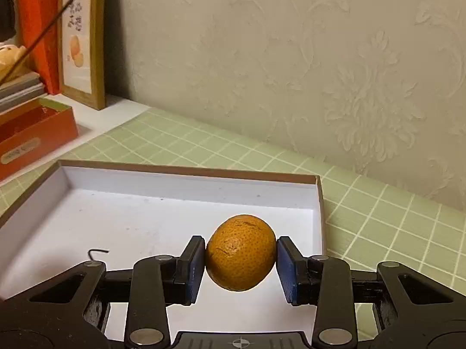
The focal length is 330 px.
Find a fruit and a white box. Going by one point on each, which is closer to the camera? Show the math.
Fruit: at (242, 248), depth ≈ 12.4 cm
White box: at (134, 211), depth ≈ 35.3 cm
Compare the depths: 12.4 < 35.3
Closer to the camera: fruit
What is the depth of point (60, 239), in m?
0.31
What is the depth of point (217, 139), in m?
0.48
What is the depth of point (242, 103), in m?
0.51
